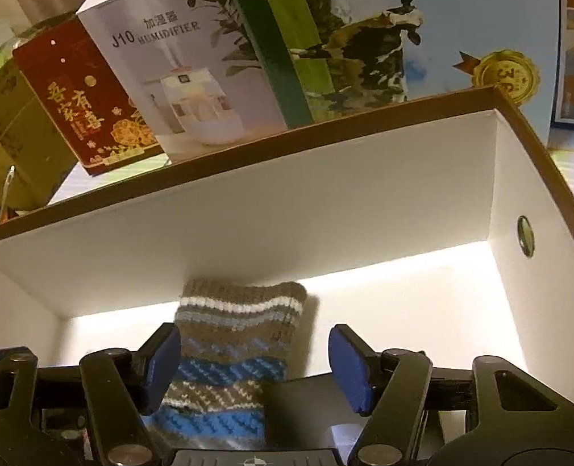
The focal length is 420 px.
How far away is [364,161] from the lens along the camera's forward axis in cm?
20.5

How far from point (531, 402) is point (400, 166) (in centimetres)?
15.1

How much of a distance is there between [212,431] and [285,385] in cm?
5.0

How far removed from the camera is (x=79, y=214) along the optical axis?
228 mm

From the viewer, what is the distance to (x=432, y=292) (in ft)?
0.813

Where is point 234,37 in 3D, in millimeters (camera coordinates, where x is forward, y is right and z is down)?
(271, -34, -135)

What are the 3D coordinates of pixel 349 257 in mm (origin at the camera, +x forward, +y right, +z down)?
(263, 39, 15)

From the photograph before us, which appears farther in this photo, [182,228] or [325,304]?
[325,304]

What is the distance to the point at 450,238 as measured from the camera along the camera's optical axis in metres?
0.252

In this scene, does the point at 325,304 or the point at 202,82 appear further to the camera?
the point at 202,82

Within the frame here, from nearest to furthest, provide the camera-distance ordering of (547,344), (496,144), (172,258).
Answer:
(547,344)
(496,144)
(172,258)

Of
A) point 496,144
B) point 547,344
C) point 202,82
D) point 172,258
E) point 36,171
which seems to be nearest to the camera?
point 547,344

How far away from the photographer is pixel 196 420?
0.212 m

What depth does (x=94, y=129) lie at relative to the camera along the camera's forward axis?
1.285 feet

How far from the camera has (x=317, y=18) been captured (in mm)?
243

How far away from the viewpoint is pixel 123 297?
0.295 m

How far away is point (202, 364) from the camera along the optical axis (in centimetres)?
23.5

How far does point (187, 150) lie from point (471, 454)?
1.195ft

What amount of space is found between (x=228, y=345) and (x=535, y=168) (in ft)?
0.609

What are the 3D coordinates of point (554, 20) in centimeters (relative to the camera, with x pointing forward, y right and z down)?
(19.7, 16.5, -12.7)

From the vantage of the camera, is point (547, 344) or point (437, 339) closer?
point (547, 344)

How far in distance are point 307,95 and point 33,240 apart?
8.51 inches

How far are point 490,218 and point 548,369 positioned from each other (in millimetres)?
102
